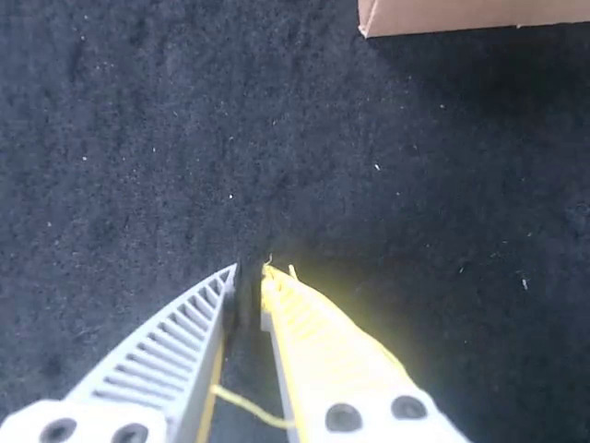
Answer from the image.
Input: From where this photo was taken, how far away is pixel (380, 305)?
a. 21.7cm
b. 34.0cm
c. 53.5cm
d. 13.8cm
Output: d
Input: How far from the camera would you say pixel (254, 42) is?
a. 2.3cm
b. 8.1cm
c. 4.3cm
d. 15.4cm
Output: d
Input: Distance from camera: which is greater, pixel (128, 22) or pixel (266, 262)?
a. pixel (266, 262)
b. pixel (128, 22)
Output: b
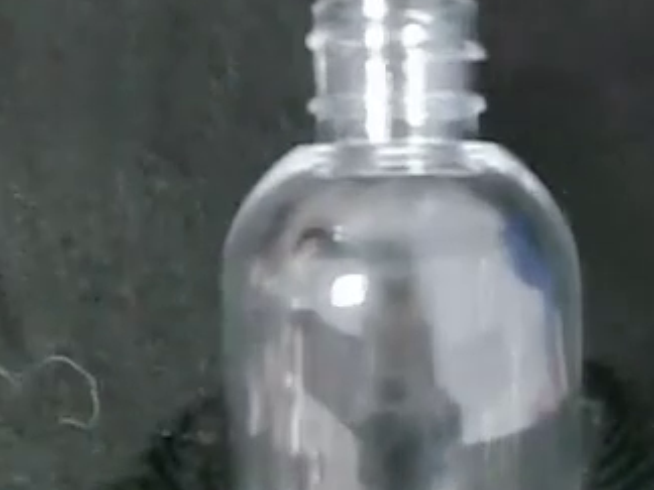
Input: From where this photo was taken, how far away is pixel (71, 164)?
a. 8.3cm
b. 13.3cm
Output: b
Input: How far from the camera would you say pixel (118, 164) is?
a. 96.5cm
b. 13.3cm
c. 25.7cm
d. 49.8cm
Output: b
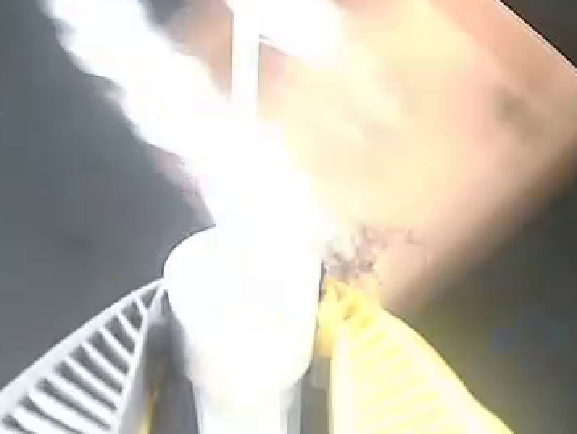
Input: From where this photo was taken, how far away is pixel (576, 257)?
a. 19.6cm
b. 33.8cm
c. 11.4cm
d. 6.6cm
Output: b
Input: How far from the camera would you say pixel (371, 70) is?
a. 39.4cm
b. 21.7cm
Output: a
